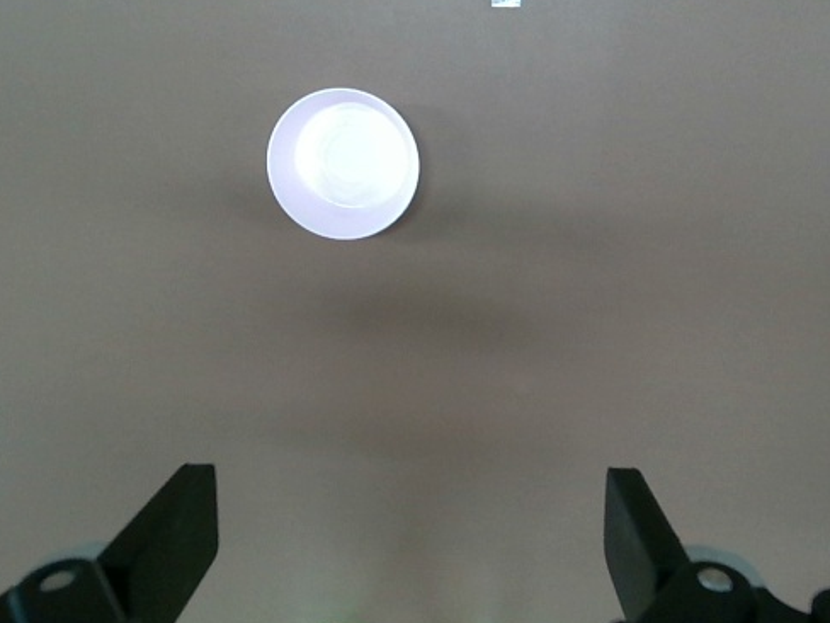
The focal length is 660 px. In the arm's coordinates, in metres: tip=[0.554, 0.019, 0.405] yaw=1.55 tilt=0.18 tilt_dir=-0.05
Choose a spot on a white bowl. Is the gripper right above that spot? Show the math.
White bowl: at (342, 162)
Spot straight below the gripper: (445, 176)
Gap right in the image: about -0.086 m
Gap up in the image: about 0.015 m
Image right, in the arm's axes = (cos(yaw), sin(yaw)) = (cos(1.55), sin(1.55)) = (0.021, 1.000)
Image up, in the arm's axes = (-sin(yaw), cos(yaw)) = (-1.000, 0.021)
Move = gap right * image right + gap up * image up = -0.086 * (0.021, 1.000) + 0.015 * (-1.000, 0.021) = (-0.017, -0.086) m
Goal = tip + move = (0.554, 0.019) + (-0.017, -0.086) = (0.537, -0.067) m
Distance to move = sqrt((-0.017)^2 + (-0.086)^2) = 0.088 m
Lined up (within 0.02 m)? 0.088 >= 0.02, so no
